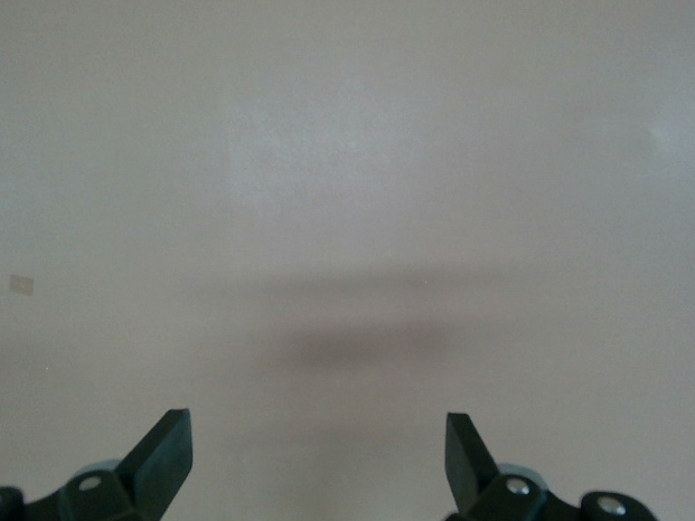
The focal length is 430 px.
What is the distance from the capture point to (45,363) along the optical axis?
22.66 inches

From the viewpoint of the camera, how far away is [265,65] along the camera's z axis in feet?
1.75

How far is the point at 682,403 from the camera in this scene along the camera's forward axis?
0.60 m

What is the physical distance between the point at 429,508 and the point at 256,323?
0.36 m

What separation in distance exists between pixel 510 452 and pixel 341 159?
46.8cm

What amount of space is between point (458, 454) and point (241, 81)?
51.9cm

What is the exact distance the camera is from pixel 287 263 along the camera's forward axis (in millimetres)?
564

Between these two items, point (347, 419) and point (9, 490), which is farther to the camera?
point (347, 419)

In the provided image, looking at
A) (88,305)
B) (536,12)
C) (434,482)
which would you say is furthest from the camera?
(434,482)

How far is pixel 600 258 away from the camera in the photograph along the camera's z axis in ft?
1.87

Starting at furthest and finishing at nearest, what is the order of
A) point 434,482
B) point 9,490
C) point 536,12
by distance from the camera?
1. point 434,482
2. point 536,12
3. point 9,490

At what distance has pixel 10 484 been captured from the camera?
23.45 inches

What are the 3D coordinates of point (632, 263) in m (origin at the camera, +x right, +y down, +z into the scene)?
(0.383, 0.004, 0.573)

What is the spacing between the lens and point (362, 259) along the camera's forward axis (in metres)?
0.56

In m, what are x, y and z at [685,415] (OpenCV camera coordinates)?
(0.478, 0.219, 0.601)

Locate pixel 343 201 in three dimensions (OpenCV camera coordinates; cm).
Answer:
(-0.6, -7.5, 55.5)

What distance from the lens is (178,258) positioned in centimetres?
56.1

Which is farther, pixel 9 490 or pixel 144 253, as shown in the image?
pixel 144 253

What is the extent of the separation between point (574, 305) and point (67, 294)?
673mm

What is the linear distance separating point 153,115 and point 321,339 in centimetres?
35.4

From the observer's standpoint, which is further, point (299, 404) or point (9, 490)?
point (299, 404)

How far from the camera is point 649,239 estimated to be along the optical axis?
22.40 inches

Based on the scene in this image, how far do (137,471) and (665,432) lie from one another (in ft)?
2.40
